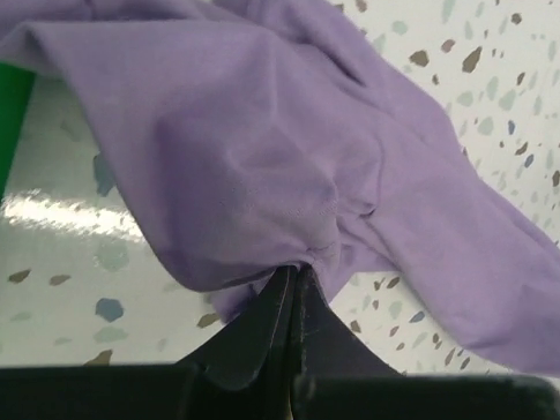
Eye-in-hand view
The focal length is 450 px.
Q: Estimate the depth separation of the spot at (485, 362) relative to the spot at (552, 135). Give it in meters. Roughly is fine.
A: about 0.08 meters
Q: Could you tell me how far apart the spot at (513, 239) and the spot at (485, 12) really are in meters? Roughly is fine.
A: about 0.20 meters
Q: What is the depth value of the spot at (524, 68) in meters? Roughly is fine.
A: about 0.37 meters
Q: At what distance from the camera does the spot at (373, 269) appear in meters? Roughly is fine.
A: about 0.32 meters
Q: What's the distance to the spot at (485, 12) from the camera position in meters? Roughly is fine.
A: about 0.32 meters
